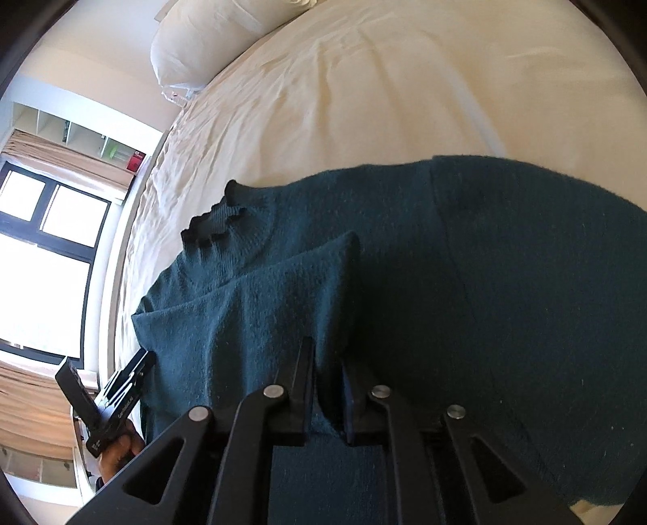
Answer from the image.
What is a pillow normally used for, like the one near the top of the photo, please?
It is normally used to support the head while resting or sleeping.
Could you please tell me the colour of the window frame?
Black or very dark grey.
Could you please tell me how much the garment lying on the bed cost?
I'm sorry, but I can't tell its price from the photo.
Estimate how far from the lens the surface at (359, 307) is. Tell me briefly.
It's roughly 0.122 m from the lens.
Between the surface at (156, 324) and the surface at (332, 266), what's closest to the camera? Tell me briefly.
Pretty sure it's the surface at (332, 266).
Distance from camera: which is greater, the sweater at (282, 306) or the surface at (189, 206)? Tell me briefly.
I'd go with the surface at (189, 206).
